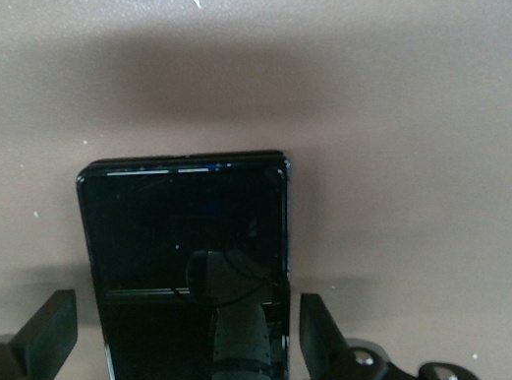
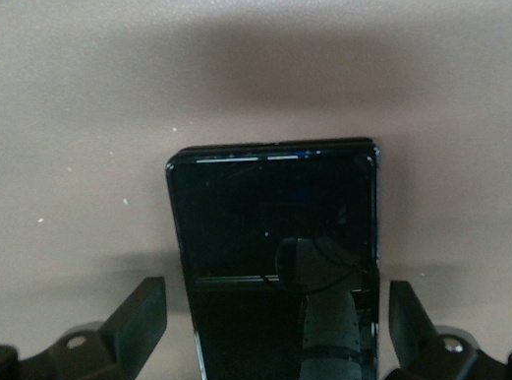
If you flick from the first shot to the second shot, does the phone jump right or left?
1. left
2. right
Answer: 2. right
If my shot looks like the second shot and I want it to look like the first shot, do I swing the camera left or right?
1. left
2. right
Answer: 2. right
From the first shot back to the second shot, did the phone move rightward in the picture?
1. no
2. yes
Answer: 2. yes
